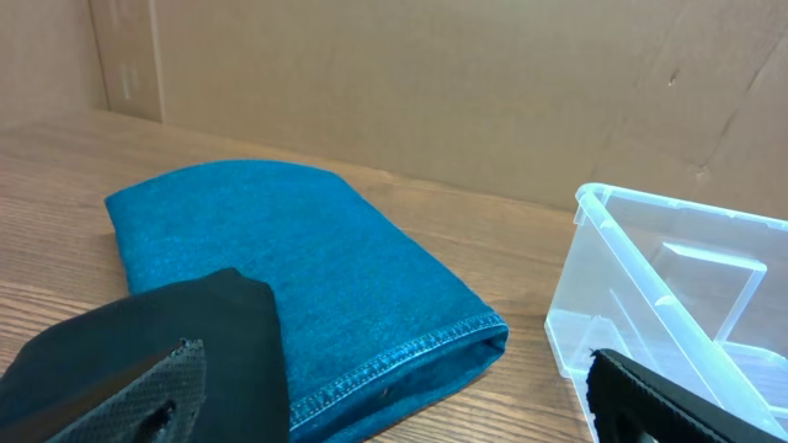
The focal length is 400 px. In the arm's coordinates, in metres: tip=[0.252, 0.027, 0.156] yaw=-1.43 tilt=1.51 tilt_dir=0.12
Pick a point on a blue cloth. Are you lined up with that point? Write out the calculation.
Blue cloth: pixel (392, 334)
Going straight down, the gripper lands: below the picture
Gap right in the picture ≈ 0.020 m
Gap up in the picture ≈ 0.121 m
Picture right, in the arm's axes = (cos(yaw), sin(yaw)) = (cos(-1.43), sin(-1.43)) = (0.140, -0.990)
Picture up, in the arm's axes = (-sin(yaw), cos(yaw)) = (0.990, 0.140)
Move = gap right × picture right + gap up × picture up = 0.020 × (0.140, -0.990) + 0.121 × (0.990, 0.140) = (0.123, -0.003) m
New position = tip + move = (0.252, 0.027) + (0.123, -0.003) = (0.375, 0.024) m
Distance to move = √(0.123² + (-0.003)²) = 0.123 m
Lined up (within 0.02 m)? 0.123 ≥ 0.02, so no
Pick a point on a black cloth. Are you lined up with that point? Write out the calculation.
Black cloth: pixel (214, 309)
Going straight down, the gripper lands: below the picture
Gap right in the picture ≈ -0.080 m
Gap up in the picture ≈ 0.092 m
Picture right, in the arm's axes = (cos(yaw), sin(yaw)) = (cos(-1.43), sin(-1.43)) = (0.140, -0.990)
Picture up, in the arm's axes = (-sin(yaw), cos(yaw)) = (0.990, 0.140)
Move = gap right × picture right + gap up × picture up = -0.080 × (0.140, -0.990) + 0.092 × (0.990, 0.140) = (0.080, 0.092) m
New position = tip + move = (0.252, 0.027) + (0.080, 0.092) = (0.332, 0.119) m
Distance to move = √(0.080² + 0.092²) = 0.122 m
Lined up (within 0.02 m)? 0.122 ≥ 0.02, so no
